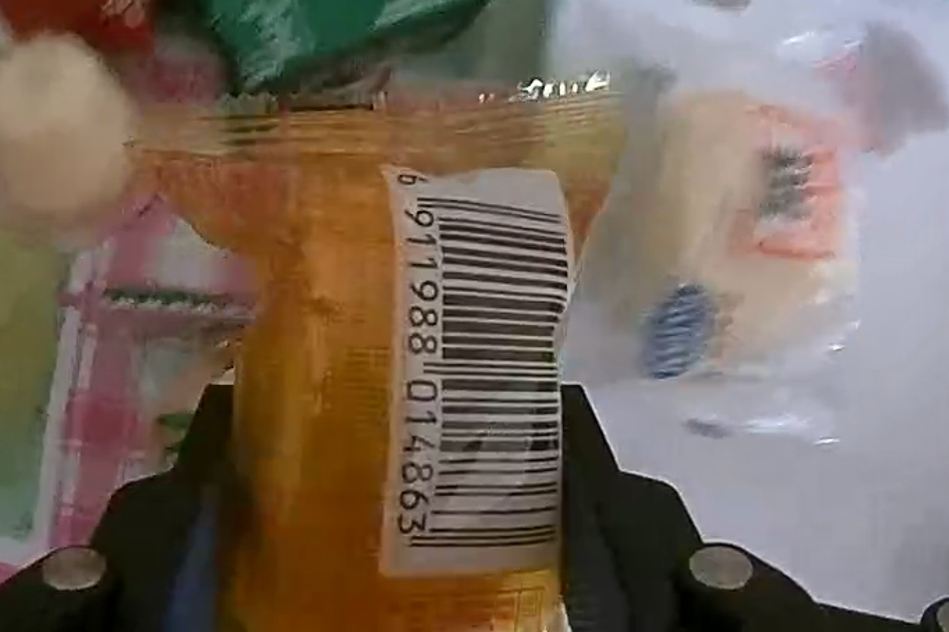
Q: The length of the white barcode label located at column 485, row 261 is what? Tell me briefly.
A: I'd guess 0.050 m.
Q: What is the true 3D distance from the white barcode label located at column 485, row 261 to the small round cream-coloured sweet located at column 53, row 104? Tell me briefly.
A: It comes to 0.097 m.
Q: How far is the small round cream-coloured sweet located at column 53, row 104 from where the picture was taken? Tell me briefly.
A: Close to 0.157 m.
